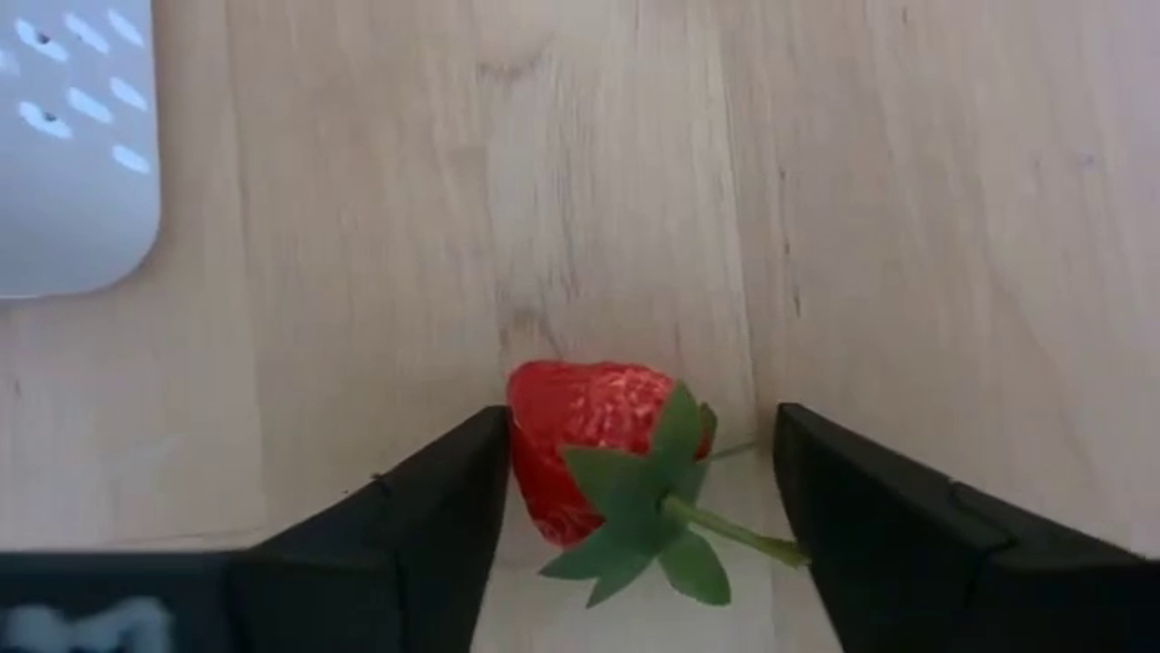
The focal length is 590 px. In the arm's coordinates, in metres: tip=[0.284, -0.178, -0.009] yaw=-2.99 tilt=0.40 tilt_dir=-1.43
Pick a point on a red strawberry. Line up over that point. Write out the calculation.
Red strawberry: at (593, 438)
Spot straight below the gripper: (639, 428)
Offset right in the picture ≈ -0.009 m
Offset up in the picture ≈ 0.001 m
Picture right, in the arm's axes = (cos(yaw), sin(yaw)) = (cos(-2.99), sin(-2.99)) = (-0.989, -0.151)
Picture up, in the arm's axes = (-sin(yaw), cos(yaw)) = (0.151, -0.989)
Move = offset right · picture right + offset up · picture up = -0.009 · (-0.989, -0.151) + 0.001 · (0.151, -0.989) = (0.009, 0.000) m
Goal = tip + move = (0.284, -0.178) + (0.009, 0.000) = (0.293, -0.178) m
Length of the move = √(0.009² + 0.000²) = 0.009 m
Lined up to begin with (within 0.02 m)? 0.009 < 0.02, so yes
